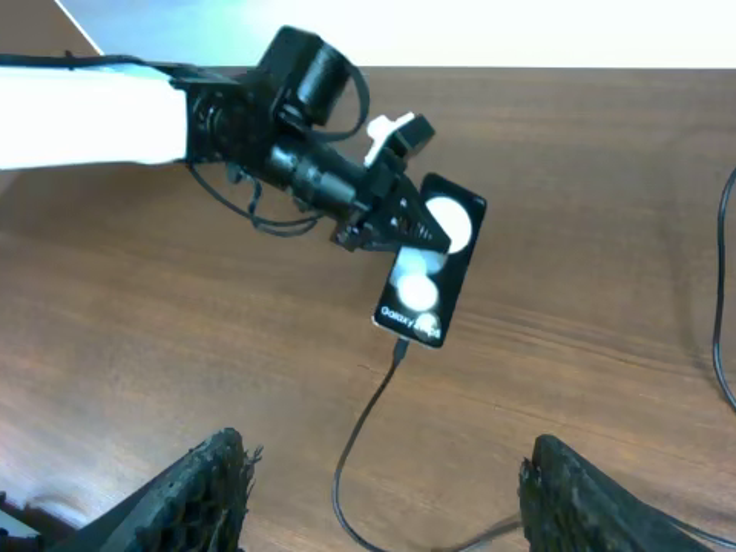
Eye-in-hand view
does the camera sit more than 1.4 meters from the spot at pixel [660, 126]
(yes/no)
No
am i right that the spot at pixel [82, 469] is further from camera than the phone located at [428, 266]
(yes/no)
Yes
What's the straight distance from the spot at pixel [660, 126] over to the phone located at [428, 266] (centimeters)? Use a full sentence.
distance from the spot at pixel [660, 126] to the phone located at [428, 266] is roughly 36 centimeters
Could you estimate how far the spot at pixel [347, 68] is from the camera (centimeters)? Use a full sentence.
The range from the camera to the spot at pixel [347, 68] is 42 centimeters.
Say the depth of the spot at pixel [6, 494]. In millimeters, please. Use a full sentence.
In camera coordinates, the spot at pixel [6, 494] has a depth of 561 millimeters.
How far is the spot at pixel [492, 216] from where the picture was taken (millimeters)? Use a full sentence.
The camera is separated from the spot at pixel [492, 216] by 578 millimeters.
